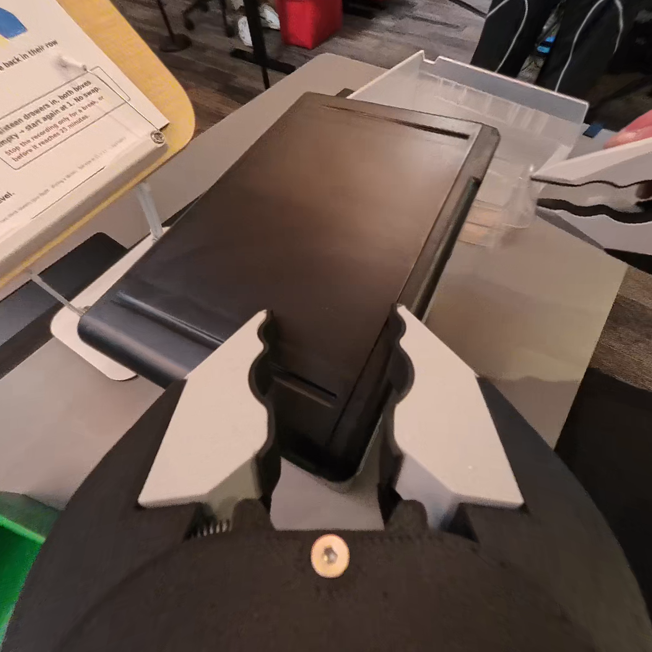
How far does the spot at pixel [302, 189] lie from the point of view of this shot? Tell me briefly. The depth is 203 millimeters.
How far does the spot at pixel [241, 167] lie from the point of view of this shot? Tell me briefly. The depth is 222 millimeters.
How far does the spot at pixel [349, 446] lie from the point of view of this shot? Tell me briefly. The depth is 123 millimeters.
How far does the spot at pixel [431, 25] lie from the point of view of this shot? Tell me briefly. The depth is 2492 millimeters.
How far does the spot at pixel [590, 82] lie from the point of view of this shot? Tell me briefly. The depth is 1157 millimeters.
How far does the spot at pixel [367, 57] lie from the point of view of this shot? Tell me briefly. The depth is 2281 millimeters.
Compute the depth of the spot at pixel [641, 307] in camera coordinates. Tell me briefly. It's roughly 1141 millimeters from the lens.
